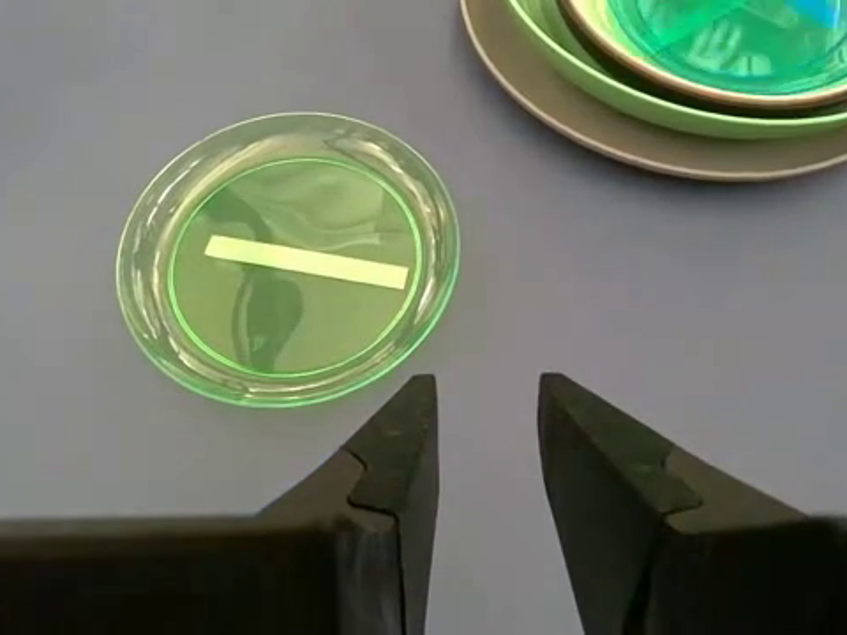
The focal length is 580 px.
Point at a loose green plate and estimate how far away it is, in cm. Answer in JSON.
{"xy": [290, 260], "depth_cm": 27.6}
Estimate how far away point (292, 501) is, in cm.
6.2
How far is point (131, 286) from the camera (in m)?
0.268
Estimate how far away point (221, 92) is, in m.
0.323
